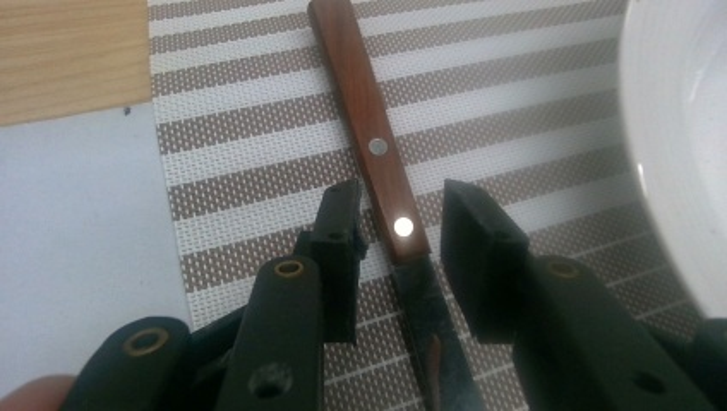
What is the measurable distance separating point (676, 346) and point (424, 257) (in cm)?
6.5

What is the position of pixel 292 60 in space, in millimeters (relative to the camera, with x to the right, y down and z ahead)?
(-27, -54, 138)

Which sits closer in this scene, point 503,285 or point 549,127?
point 503,285

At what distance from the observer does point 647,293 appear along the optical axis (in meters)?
0.130

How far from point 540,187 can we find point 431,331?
67 millimetres

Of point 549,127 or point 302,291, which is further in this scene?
point 549,127

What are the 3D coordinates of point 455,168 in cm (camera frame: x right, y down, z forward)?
(3.3, -1.3, 13.4)

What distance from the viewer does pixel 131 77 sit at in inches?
5.68

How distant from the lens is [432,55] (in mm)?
148

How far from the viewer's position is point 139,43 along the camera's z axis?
14.9cm

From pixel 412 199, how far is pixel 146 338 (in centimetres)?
8.3

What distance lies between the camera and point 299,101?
133 mm

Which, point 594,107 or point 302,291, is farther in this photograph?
point 594,107

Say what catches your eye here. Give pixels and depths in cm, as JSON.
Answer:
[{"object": "wood-handled knife", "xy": [383, 166], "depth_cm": 12.3}, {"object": "plate", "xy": [678, 144], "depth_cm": 11.3}, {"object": "striped placemat", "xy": [259, 129], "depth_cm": 12.9}]

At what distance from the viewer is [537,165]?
138mm

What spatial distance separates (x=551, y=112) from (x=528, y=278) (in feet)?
0.324

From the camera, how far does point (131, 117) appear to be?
0.125 meters

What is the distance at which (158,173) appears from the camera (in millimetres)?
120
